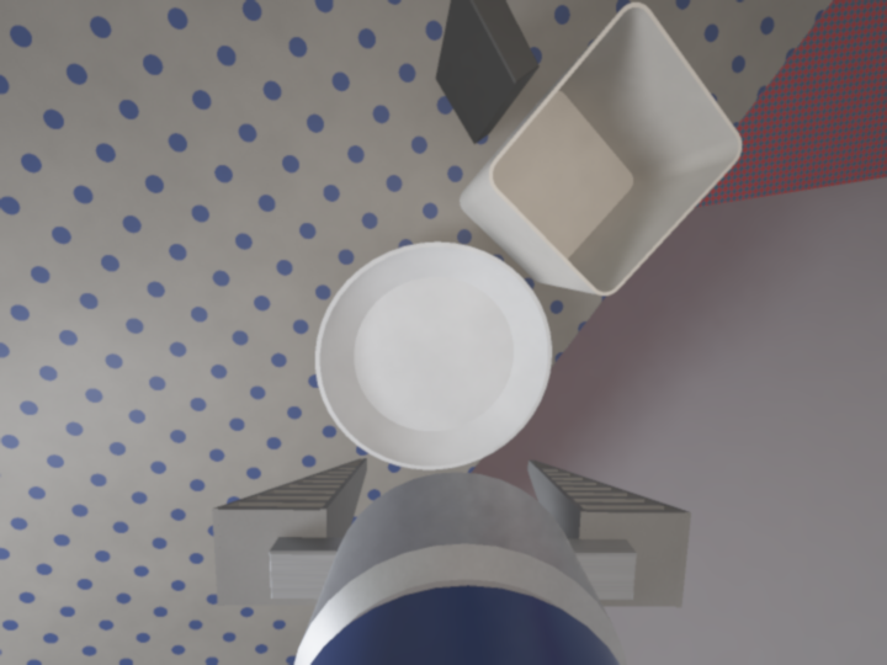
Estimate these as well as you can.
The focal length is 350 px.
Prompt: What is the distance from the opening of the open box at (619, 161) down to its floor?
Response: about 9 centimeters

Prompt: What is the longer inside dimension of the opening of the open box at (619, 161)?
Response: about 11 centimeters

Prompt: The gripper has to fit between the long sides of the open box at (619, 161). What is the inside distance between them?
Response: about 10 centimeters

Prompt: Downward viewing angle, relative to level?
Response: about 75 deg

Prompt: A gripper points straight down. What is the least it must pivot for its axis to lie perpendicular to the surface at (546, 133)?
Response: about 0 deg

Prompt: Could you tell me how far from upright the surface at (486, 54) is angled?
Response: about 0 deg

